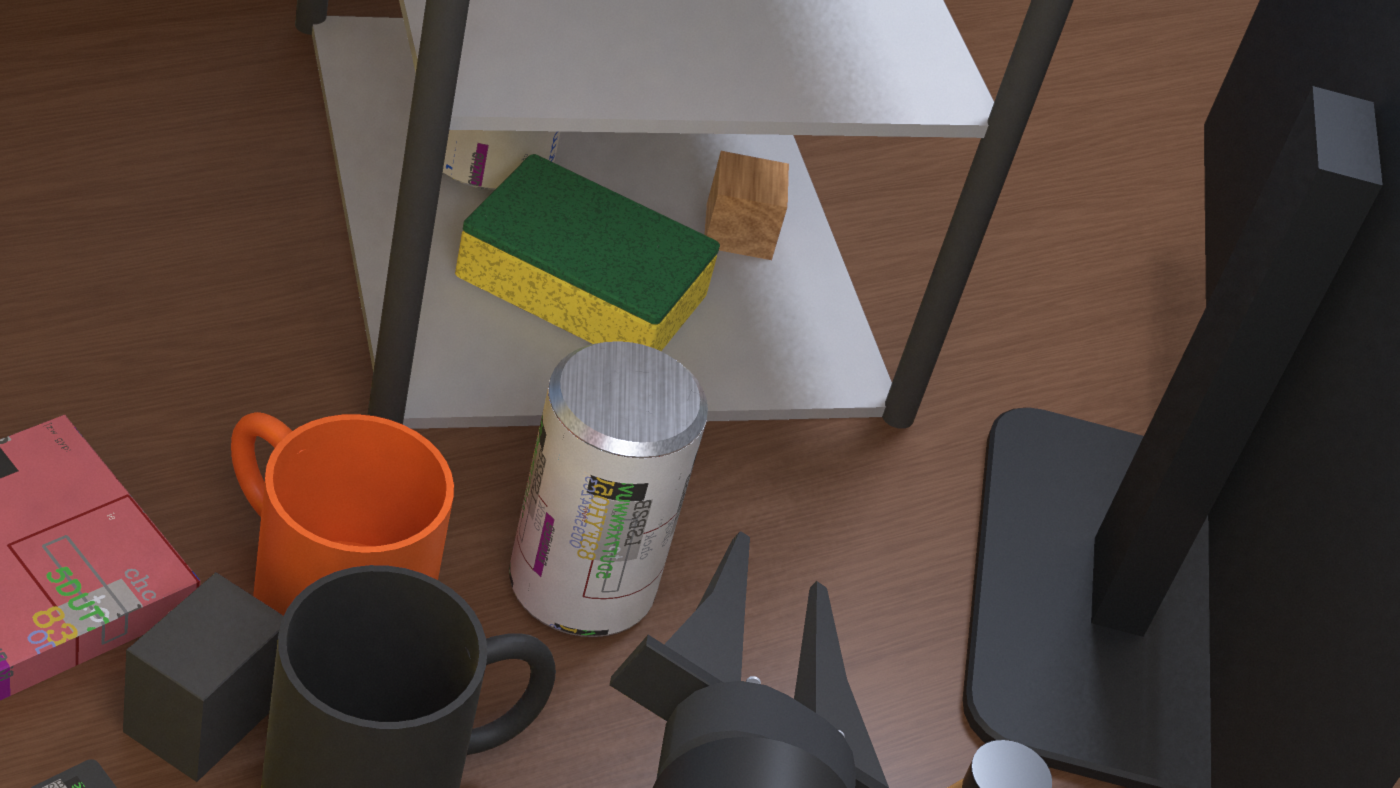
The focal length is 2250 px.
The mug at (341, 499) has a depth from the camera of 966 mm.
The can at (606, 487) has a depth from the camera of 910 mm.
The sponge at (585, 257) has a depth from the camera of 1092 mm.
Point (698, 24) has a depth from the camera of 1003 mm.
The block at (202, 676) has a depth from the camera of 859 mm.
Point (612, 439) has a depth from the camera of 896 mm.
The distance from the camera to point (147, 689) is 868 mm.
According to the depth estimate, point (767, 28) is 1011 mm from the camera.
